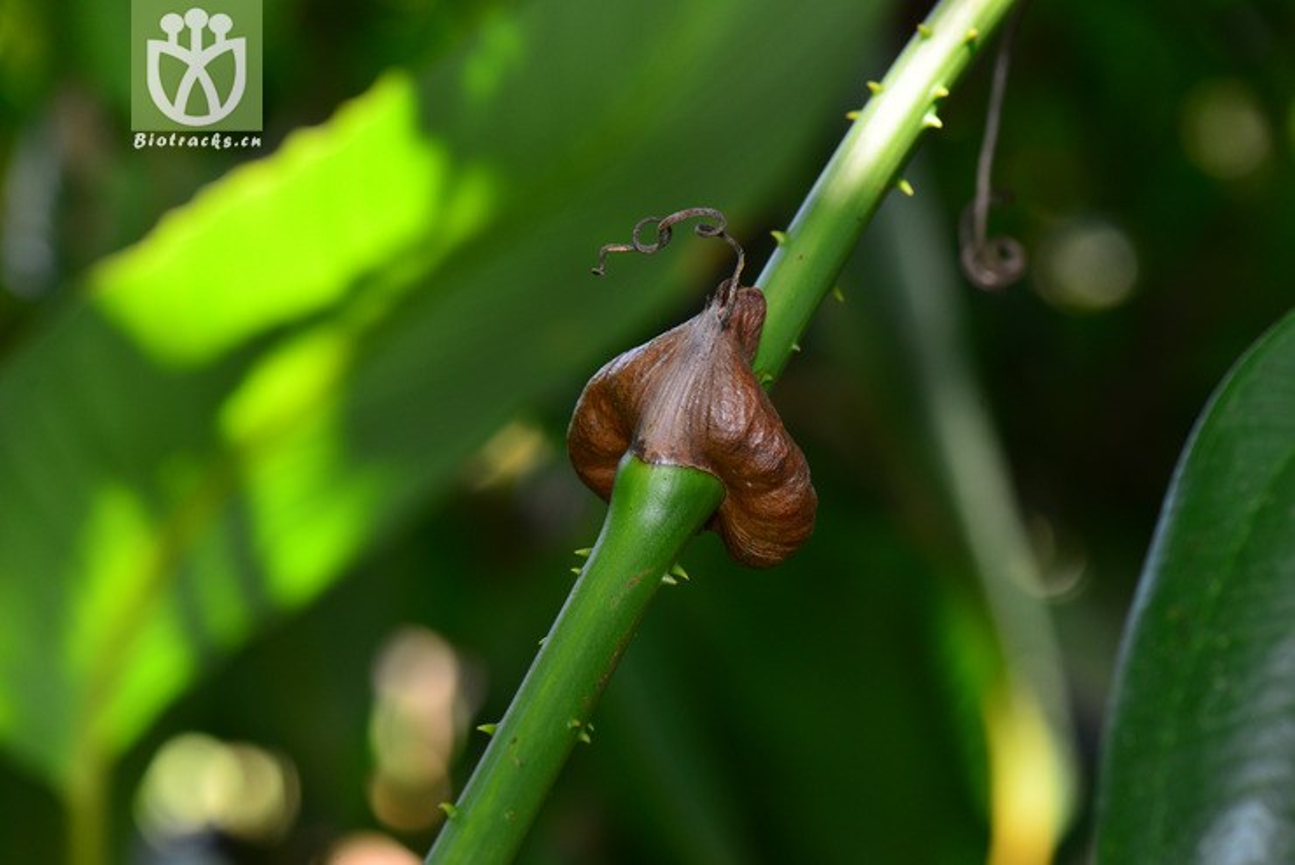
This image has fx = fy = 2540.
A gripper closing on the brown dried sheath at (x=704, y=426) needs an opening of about 3.3 centimetres.
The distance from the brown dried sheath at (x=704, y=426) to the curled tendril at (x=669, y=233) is 5.0 centimetres.
